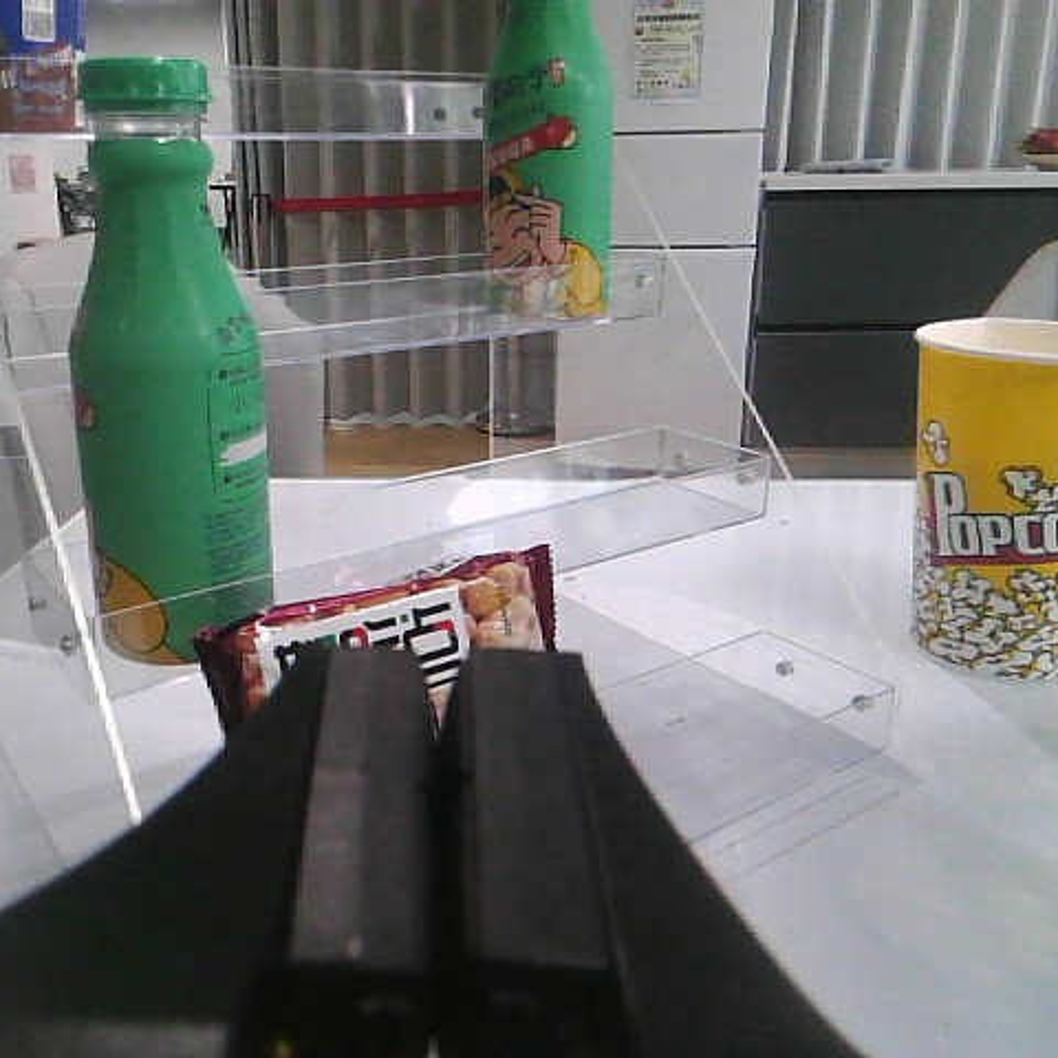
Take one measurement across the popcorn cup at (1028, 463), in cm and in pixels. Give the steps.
Actual span ≈ 19.6 cm
Opposite edges: (1027, 680), (1030, 320)
Span in the image = √((1030 - 1027)² + (680 - 320)²) = 360 px
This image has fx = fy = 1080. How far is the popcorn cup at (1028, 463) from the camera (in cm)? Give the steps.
Depth = focal length · actual span / span in the image = 1080 · 19.6 / 360 = 58.8 cm
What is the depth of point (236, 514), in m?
0.381
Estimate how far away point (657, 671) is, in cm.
59.3
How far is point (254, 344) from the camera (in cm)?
37.8
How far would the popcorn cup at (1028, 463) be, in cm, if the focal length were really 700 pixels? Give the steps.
Depth = focal length · actual span / span in the image = 700 · 19.6 / 360 = 38.1 cm
